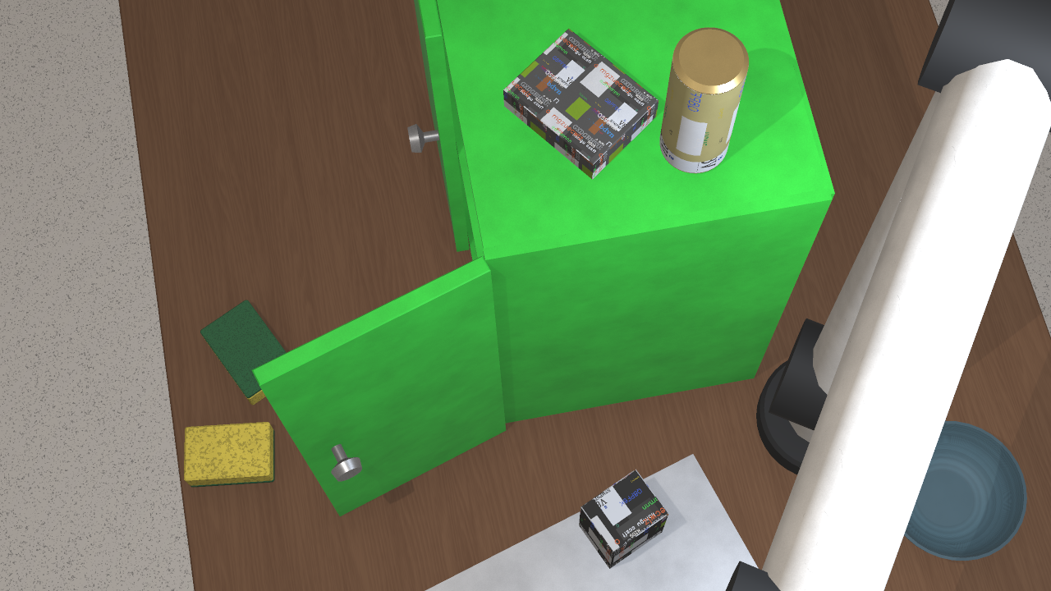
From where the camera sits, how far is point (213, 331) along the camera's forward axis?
5.024ft

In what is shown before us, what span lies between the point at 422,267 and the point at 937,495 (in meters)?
0.59

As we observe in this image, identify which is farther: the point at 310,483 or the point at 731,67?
the point at 310,483

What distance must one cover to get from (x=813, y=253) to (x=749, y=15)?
1.537 ft

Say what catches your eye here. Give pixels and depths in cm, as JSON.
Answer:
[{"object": "can", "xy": [703, 98], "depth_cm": 101.2}]

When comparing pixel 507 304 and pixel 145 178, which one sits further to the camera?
pixel 145 178

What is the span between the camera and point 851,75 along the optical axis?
1665 mm

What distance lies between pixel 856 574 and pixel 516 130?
0.44m

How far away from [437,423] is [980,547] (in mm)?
556

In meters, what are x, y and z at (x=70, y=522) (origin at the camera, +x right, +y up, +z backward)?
(-0.689, -0.343, -2.202)

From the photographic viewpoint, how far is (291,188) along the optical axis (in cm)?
162.3

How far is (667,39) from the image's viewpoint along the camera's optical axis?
3.835 feet

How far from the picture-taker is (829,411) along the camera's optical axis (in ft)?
3.09

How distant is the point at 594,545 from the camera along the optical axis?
4.812 feet

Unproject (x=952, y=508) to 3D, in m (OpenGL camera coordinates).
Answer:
(0.435, -0.217, -1.481)

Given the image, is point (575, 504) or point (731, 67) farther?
point (575, 504)

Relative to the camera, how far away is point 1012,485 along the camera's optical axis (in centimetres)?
146.3

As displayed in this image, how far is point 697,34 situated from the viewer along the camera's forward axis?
3.335 ft
